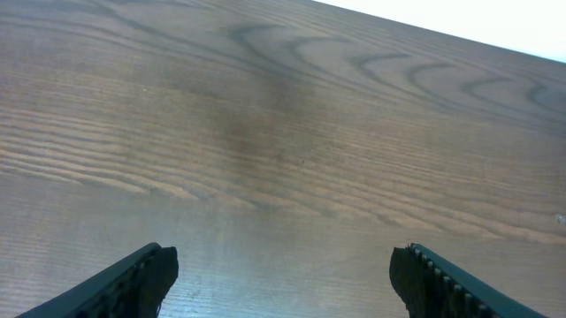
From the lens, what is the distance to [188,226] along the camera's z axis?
1.145 feet

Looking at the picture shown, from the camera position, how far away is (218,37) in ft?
1.390

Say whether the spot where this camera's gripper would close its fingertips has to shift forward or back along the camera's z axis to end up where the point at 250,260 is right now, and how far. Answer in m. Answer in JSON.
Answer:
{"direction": "forward", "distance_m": 0.257}

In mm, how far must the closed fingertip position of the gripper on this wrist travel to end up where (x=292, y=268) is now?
283

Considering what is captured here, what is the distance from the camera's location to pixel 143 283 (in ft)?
0.274

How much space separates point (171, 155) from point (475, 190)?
448mm

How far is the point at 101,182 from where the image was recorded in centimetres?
34.3

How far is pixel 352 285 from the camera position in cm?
36.8

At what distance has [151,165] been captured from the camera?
1.177 ft

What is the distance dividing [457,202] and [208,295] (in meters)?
0.373

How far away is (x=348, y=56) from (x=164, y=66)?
0.917 ft

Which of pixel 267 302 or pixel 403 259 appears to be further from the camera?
pixel 267 302

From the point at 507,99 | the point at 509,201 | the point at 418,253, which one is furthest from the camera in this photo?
the point at 507,99

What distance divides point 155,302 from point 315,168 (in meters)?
0.320

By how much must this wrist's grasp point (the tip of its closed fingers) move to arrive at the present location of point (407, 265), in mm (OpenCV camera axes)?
(42, 2, 2)

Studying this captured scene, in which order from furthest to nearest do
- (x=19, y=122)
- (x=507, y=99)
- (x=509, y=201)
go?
1. (x=507, y=99)
2. (x=509, y=201)
3. (x=19, y=122)

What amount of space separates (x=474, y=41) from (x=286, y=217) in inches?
18.66

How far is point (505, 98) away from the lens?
500 millimetres

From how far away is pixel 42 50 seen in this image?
14.60 inches

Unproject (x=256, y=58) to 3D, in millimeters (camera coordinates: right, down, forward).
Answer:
(-44, -150, 426)

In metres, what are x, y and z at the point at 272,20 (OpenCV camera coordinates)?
(-0.020, -0.218, 0.449)

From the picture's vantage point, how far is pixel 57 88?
362 millimetres

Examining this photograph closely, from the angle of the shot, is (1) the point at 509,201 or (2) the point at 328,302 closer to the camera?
(2) the point at 328,302

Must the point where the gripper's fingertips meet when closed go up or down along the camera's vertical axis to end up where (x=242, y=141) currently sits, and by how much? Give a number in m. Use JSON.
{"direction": "up", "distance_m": 0.058}

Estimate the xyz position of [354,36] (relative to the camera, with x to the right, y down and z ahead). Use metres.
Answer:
(0.113, -0.202, 0.471)

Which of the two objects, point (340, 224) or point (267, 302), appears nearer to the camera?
point (267, 302)

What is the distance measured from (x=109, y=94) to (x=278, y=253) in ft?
0.982
